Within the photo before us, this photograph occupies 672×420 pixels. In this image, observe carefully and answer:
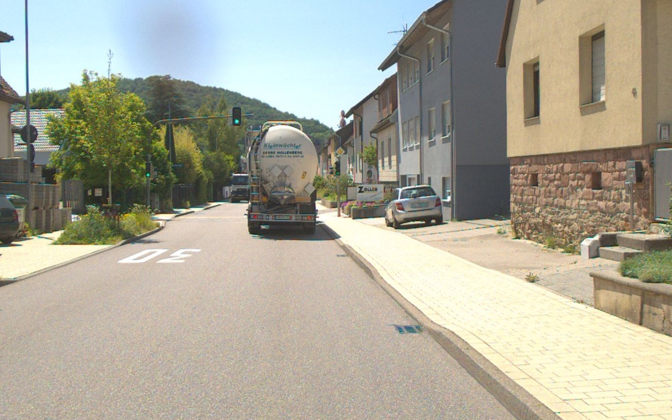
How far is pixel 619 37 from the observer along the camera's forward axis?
1409 centimetres

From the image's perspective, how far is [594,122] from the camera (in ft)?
50.3

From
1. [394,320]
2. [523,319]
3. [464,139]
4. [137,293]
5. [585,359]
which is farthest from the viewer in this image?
[464,139]

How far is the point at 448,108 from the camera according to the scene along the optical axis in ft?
98.3

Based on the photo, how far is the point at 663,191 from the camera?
12986 mm

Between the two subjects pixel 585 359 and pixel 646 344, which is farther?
pixel 646 344

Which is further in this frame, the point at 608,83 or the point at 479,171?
the point at 479,171

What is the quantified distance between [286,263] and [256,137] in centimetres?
1006

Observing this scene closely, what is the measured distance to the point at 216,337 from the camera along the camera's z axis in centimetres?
847

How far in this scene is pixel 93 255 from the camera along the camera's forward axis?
19.2 metres

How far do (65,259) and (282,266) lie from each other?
17.6 feet

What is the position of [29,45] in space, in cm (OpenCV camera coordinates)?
(-1029, -524, 2566)

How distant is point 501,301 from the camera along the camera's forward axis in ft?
33.7

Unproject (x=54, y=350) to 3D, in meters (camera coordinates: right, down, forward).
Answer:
(-2.84, 1.35, 7.79)

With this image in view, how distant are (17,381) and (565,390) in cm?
429

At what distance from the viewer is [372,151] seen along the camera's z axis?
2113 inches

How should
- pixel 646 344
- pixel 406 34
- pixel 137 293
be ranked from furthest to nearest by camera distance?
pixel 406 34 > pixel 137 293 > pixel 646 344

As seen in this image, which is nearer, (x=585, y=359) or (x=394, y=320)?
(x=585, y=359)

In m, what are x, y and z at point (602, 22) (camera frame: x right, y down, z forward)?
(5.05, -3.39, 14.81)

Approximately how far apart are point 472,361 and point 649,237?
634cm

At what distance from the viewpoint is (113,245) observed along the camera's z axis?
22441 mm

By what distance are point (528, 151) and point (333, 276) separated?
7239mm

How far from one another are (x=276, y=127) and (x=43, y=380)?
20.8 meters
